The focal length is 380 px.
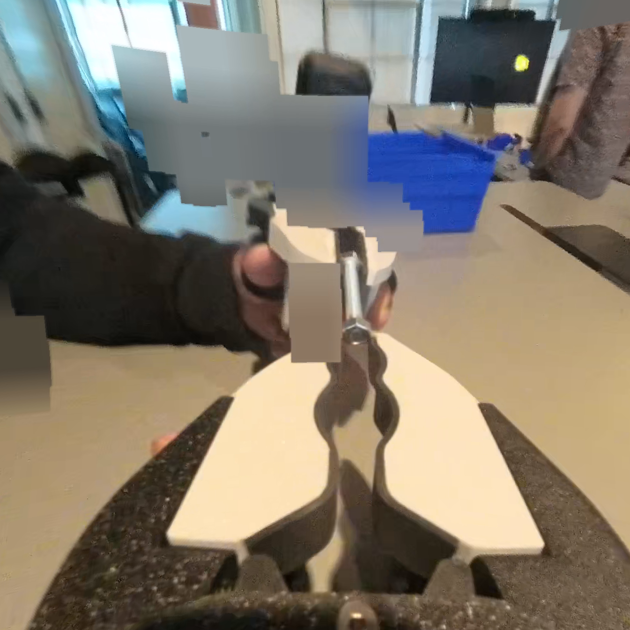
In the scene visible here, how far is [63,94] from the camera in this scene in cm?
353.1

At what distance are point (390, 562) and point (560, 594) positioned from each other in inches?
5.69

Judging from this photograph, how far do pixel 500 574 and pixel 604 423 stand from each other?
0.248 metres

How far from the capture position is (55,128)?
3.318 metres

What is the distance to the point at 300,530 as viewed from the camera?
66 millimetres

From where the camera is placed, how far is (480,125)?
350.0 cm

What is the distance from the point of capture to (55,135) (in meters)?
3.301

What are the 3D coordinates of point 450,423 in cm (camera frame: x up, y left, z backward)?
(-2.5, -3.1, -8.0)

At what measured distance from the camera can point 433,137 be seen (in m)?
0.674

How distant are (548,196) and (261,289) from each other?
0.683 meters

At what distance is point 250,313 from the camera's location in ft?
0.937

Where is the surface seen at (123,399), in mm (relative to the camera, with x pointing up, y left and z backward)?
(-64, 134, -282)

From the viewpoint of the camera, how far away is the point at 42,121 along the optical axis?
3125mm

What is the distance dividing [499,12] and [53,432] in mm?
5866

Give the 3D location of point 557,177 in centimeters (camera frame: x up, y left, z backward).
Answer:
(50.7, -93.3, -141.8)

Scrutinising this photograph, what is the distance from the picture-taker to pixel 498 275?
16.60 inches
